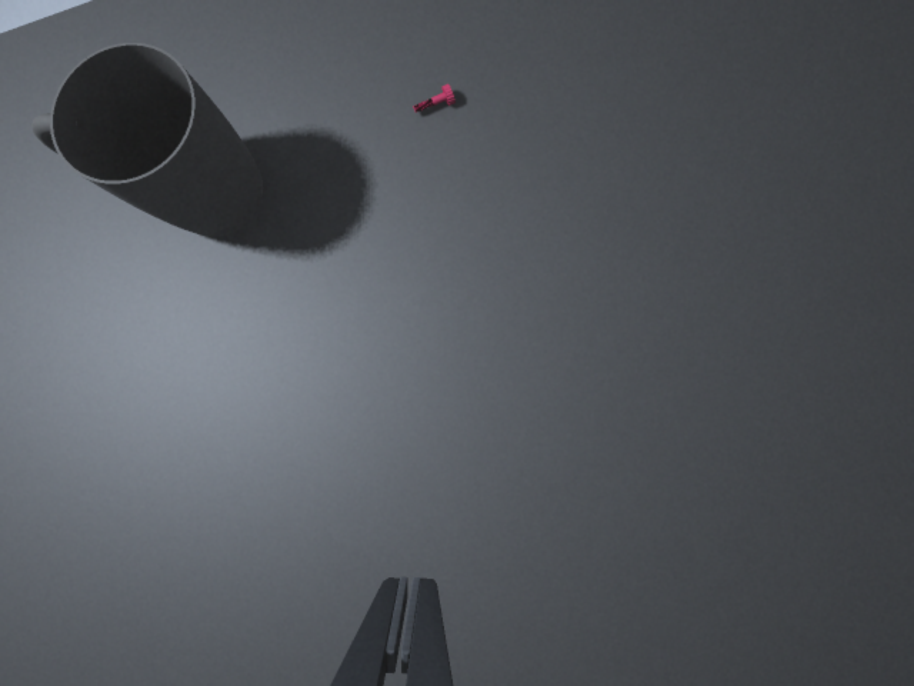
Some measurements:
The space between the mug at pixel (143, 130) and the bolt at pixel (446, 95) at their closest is 105 millimeters.
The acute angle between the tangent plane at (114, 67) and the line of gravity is 0°.
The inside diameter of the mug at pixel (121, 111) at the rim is 71 millimeters.
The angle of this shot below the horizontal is 80°.
